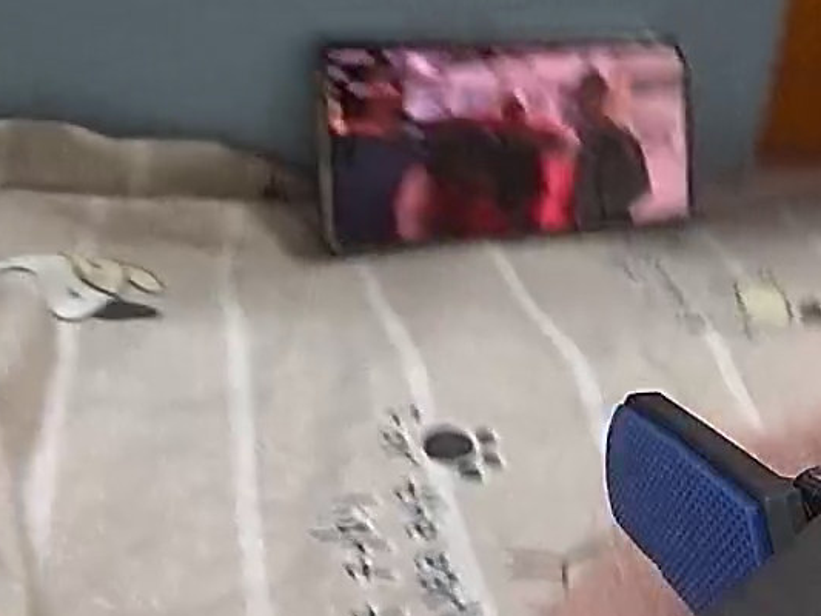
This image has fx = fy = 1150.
[request] Tell me how wide the phone is. In centimeters, please. Use a full sentence.
[reply] The width of the phone is 6.9 cm.
[request] What's the depth of the phone in this frame (centimeters)? Use a full sentence.
[reply] The photo places the phone at a depth of 39.8 cm.
